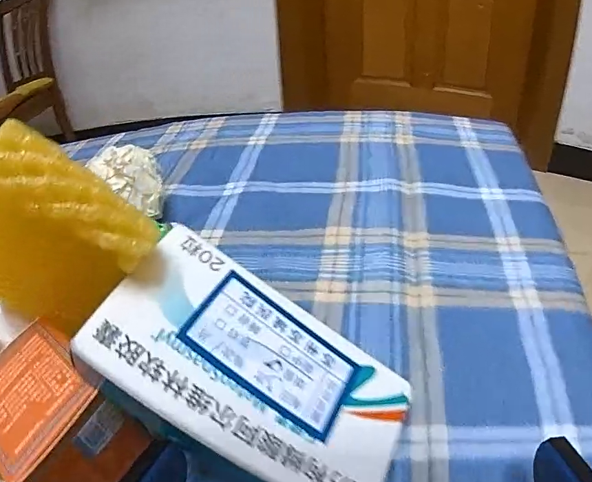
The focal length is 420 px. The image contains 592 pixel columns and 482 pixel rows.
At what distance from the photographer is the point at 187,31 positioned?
1413 millimetres

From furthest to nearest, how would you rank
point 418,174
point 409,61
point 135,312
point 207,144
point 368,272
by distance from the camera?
point 409,61, point 207,144, point 418,174, point 368,272, point 135,312

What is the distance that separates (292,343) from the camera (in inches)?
4.61

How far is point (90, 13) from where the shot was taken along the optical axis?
140.4 centimetres

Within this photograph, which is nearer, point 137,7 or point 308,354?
point 308,354

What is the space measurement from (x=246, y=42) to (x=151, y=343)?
150.8cm

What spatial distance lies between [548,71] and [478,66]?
32.4cm

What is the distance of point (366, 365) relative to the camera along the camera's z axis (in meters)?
0.123

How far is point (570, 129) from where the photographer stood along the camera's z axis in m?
1.233

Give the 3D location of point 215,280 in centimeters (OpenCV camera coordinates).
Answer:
(-2.3, 1.1, 12.0)

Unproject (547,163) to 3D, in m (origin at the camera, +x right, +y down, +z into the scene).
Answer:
(0.895, -0.321, 1.336)

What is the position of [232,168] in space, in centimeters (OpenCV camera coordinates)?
(-4.3, -4.9, 28.0)

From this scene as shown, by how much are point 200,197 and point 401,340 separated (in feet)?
0.513

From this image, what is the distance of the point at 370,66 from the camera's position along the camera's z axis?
5.135 ft

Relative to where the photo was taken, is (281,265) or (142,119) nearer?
(281,265)

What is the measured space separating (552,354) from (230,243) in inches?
6.23

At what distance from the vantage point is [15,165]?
9.1cm

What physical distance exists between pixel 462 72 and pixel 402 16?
31.4 cm

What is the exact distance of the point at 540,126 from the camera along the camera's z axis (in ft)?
4.158

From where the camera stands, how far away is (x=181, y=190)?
0.266 m

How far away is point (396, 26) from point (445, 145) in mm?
1402

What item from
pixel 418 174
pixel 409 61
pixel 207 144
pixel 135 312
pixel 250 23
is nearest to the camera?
pixel 135 312
